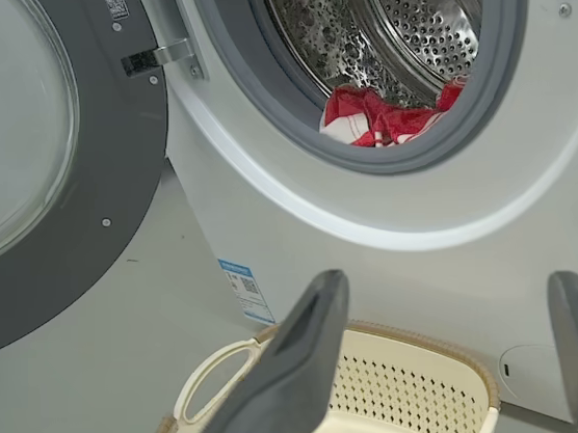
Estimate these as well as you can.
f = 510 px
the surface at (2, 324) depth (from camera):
51.4 centimeters.
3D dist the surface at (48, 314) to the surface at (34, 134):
16.3 centimeters.
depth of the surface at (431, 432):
52.5 centimeters.
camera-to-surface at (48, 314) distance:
53.5 centimeters.
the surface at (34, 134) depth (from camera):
50.3 centimeters.
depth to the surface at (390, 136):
47.7 centimeters.
